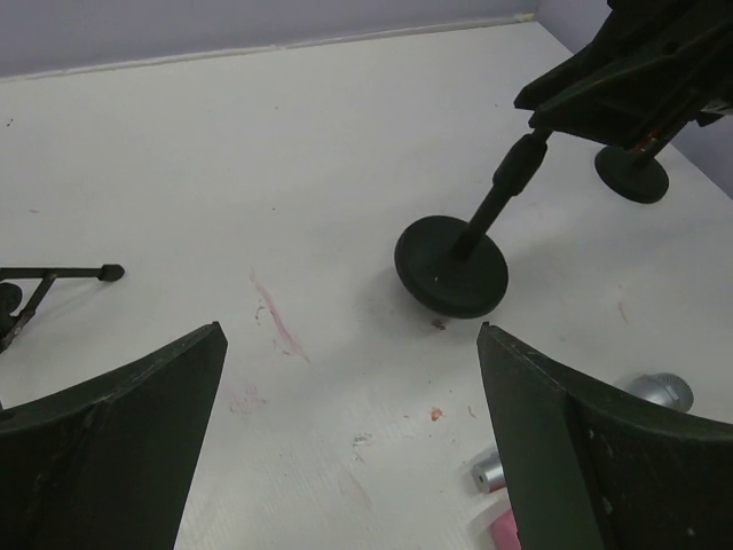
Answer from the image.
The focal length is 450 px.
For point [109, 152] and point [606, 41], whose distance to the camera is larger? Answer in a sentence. Point [109, 152] is the farther one.
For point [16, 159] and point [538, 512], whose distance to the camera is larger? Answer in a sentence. Point [16, 159] is the farther one.
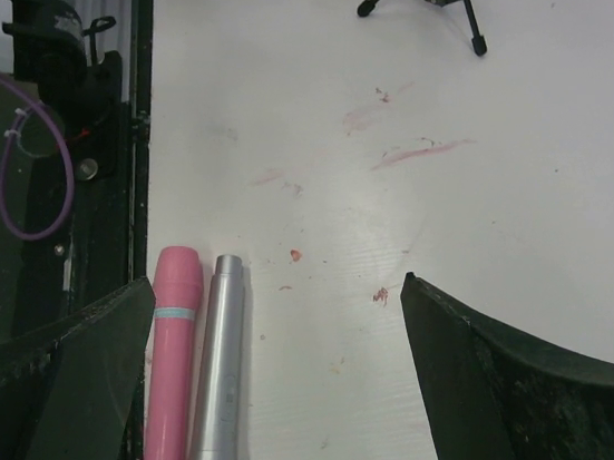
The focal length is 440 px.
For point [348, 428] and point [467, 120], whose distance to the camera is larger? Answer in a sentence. Point [467, 120] is the farther one.
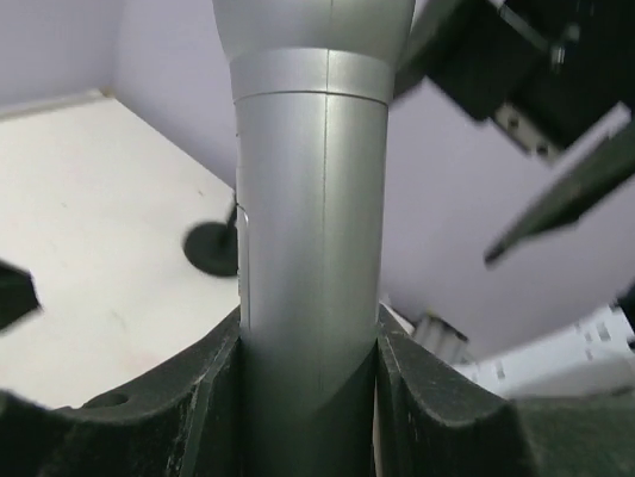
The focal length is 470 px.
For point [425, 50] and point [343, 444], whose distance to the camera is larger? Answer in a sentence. Point [425, 50] is the farther one.
